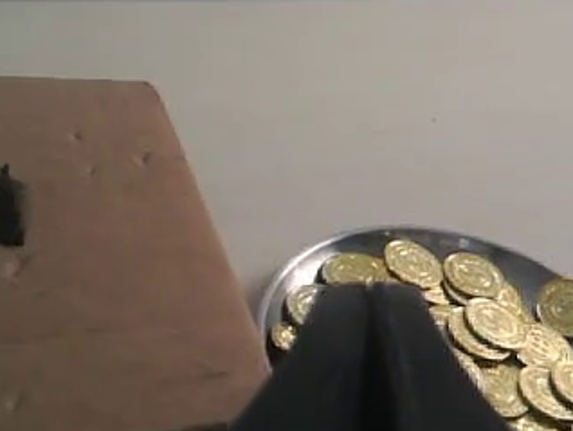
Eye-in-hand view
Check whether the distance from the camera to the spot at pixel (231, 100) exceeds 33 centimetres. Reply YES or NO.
YES
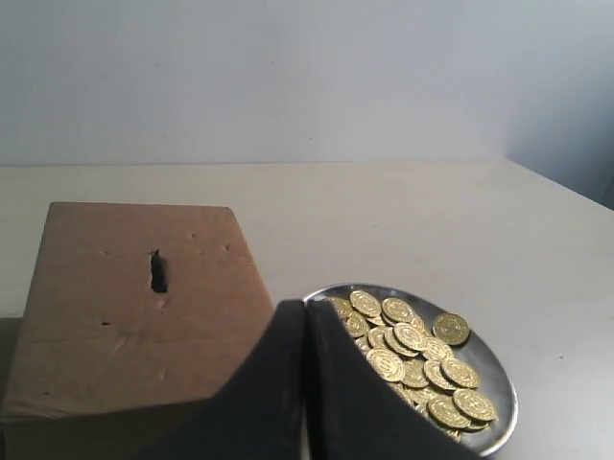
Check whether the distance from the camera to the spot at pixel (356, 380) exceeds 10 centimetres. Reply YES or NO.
NO
